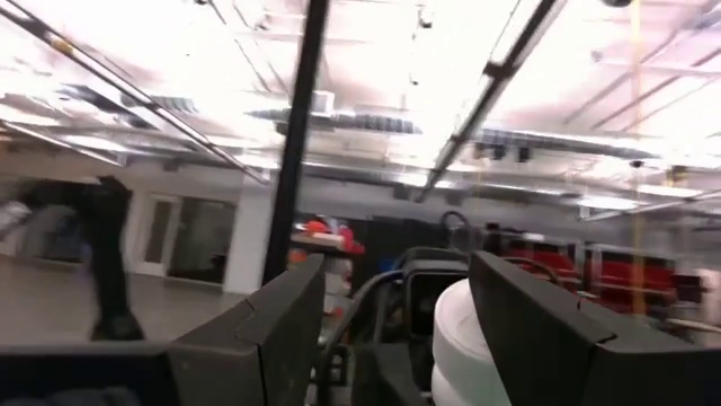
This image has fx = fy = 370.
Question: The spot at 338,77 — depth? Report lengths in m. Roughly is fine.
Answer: 3.4 m.

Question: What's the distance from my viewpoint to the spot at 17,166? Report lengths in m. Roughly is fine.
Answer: 4.0 m.

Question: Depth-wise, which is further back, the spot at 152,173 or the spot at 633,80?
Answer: The spot at 152,173.

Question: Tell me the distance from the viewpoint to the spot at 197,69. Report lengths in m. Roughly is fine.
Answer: 3.4 m.

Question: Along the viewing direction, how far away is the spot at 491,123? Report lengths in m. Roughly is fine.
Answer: 3.3 m.

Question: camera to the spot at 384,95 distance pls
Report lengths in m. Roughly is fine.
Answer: 3.5 m.

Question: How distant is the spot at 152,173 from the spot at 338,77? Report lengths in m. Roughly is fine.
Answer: 2.4 m.

